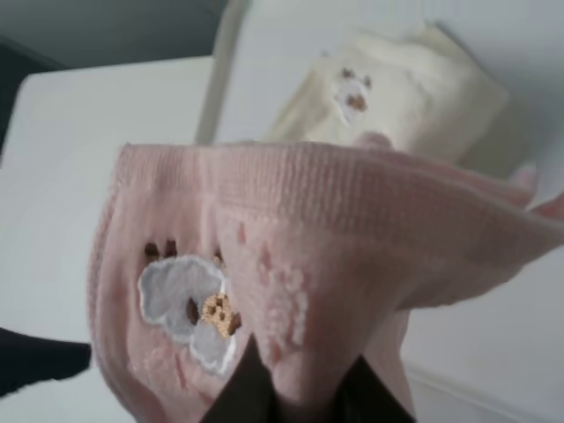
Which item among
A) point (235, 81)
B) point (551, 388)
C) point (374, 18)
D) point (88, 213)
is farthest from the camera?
point (88, 213)

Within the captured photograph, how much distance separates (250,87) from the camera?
437 mm

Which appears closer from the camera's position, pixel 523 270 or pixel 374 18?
pixel 523 270

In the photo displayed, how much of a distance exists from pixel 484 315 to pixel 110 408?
1.100 feet

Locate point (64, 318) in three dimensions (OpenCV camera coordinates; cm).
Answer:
(-21.7, 10.4, 53.9)

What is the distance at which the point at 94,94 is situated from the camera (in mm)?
592

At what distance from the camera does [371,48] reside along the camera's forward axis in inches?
14.40

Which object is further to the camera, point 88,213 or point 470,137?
point 88,213

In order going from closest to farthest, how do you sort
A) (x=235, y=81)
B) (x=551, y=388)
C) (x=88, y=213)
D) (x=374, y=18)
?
(x=551, y=388), (x=374, y=18), (x=235, y=81), (x=88, y=213)

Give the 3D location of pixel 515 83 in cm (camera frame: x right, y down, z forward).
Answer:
(13.2, -7.4, 30.1)

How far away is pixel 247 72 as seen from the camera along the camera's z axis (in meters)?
0.44

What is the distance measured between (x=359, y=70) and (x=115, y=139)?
287 millimetres

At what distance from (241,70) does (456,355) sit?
0.28 meters

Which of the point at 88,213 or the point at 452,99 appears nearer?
the point at 452,99

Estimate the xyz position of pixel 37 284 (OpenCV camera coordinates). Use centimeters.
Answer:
(-26.5, 7.5, 58.5)

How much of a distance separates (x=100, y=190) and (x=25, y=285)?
157 millimetres

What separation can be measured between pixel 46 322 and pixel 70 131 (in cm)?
21.4

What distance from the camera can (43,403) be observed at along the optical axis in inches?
21.04

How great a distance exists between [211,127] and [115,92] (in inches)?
6.61

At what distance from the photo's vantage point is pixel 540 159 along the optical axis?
28.4 cm

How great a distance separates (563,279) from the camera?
266 millimetres

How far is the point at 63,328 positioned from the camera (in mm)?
535

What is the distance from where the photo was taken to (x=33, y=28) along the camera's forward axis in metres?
0.82
